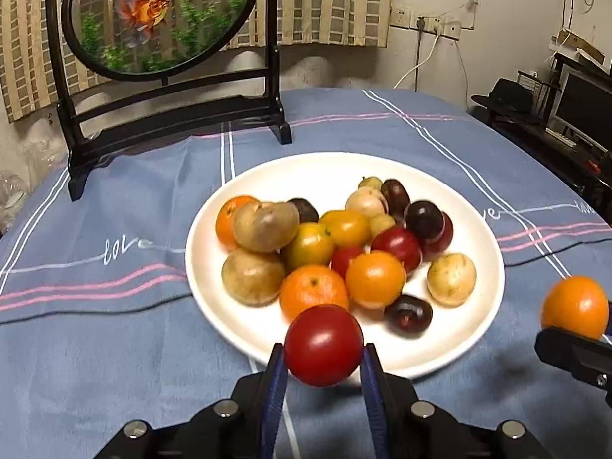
**Can you estimate how wide the red tomato at pixel [323, 342] actually is?**
3.0 centimetres

**When you look at this picture and think about how far things are from the camera, which would you say is nearer, the orange fruit at pixel [310, 286] or the red tomato at pixel [323, 342]?**
The red tomato

**The oval white plate at pixel [323, 178] — depth?**
31.4 centimetres

